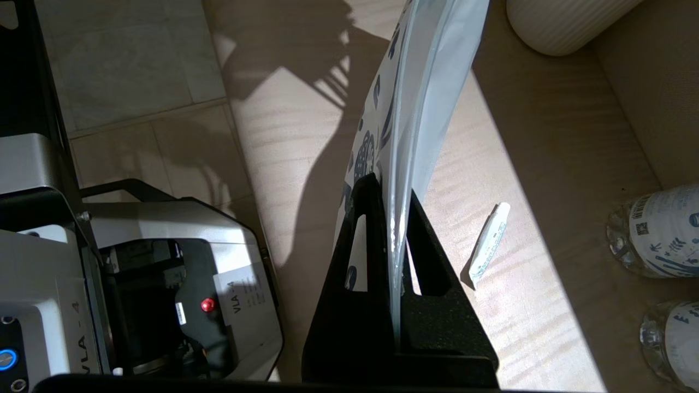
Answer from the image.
Please verify whether the lens is less than 0.61 meters from the small white packet at (489, 245). True or false? -> True.
Compute the norm of the vector from the spot at (568, 126) to the spot at (573, 336). -> 0.185 meters.
The spot at (568, 126) or the spot at (157, 22): which one is nearer the camera? -> The spot at (568, 126).
Say how far the spot at (519, 109) is from the small white packet at (489, 245). -> 0.132 meters.
